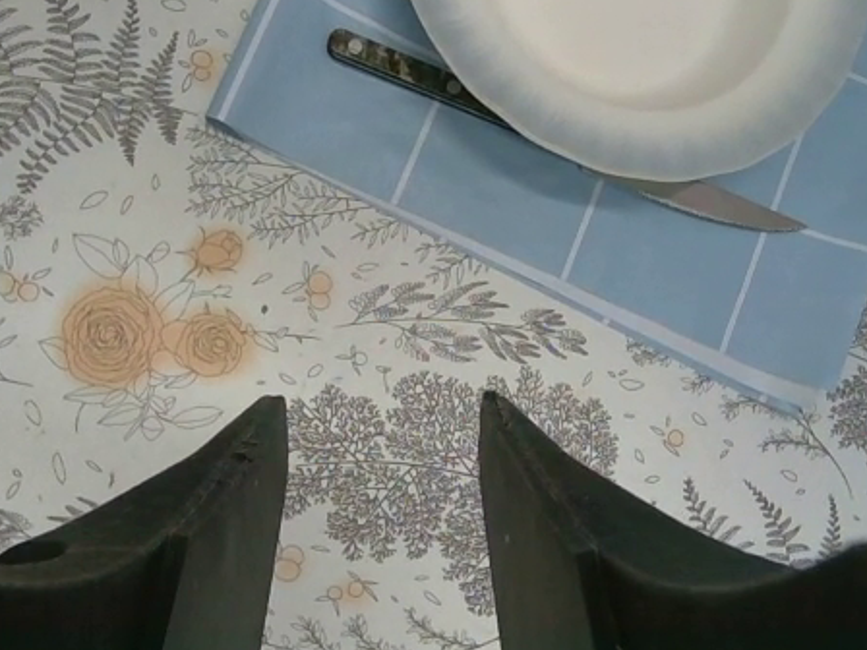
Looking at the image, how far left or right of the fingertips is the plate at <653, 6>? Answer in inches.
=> 5 in right.
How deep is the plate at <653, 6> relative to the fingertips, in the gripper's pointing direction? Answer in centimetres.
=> Still 25 cm.
